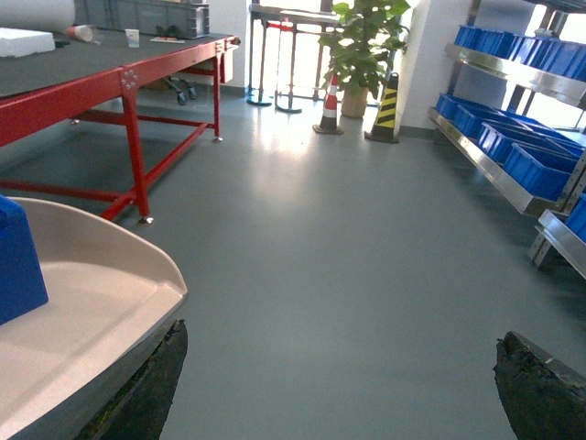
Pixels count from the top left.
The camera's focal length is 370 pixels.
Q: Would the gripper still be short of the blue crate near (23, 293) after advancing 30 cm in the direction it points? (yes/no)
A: no
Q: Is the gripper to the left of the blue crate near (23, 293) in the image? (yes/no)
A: no
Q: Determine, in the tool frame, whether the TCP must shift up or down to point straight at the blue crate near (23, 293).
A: down
